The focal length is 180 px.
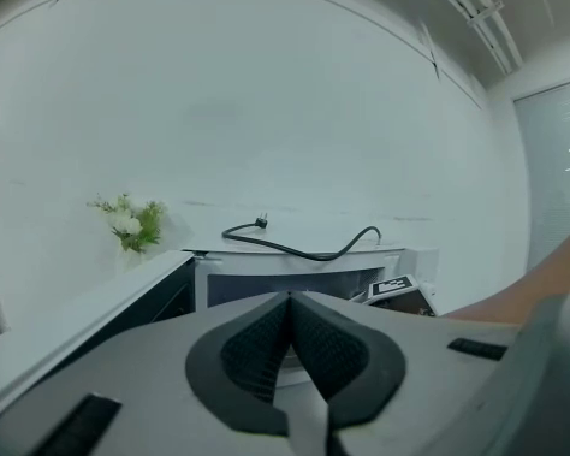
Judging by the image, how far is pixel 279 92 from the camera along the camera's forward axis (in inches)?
20.26

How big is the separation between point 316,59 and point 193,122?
1.813 feet

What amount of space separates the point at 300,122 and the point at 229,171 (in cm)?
29.1

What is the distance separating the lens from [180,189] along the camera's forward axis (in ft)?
1.552

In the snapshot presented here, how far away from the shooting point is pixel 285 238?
554 millimetres

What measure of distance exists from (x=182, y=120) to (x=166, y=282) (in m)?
0.522

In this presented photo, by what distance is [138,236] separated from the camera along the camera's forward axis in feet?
1.351

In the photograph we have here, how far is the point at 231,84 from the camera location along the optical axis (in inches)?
18.65

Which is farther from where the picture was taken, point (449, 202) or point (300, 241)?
point (449, 202)

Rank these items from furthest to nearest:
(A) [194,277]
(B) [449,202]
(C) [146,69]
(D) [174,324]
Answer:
(B) [449,202]
(C) [146,69]
(A) [194,277]
(D) [174,324]

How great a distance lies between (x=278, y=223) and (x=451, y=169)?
1061 millimetres

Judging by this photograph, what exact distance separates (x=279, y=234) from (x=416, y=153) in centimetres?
74.8

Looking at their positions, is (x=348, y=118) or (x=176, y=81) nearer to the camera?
(x=176, y=81)

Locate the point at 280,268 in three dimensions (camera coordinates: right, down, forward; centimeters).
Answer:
(-0.6, 5.7, 25.2)

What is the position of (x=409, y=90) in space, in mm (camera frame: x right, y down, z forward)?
(673, -714, 675)

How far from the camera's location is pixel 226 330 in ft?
0.231

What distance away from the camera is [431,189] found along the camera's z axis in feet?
2.380

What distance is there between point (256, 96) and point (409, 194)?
2.387 feet

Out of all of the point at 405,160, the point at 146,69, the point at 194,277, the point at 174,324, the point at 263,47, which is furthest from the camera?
the point at 405,160

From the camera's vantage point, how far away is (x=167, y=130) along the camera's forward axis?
1.459 ft

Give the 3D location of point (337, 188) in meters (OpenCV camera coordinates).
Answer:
(0.178, -0.133, 0.590)

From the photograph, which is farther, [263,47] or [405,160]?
[405,160]

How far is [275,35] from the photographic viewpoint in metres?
0.484
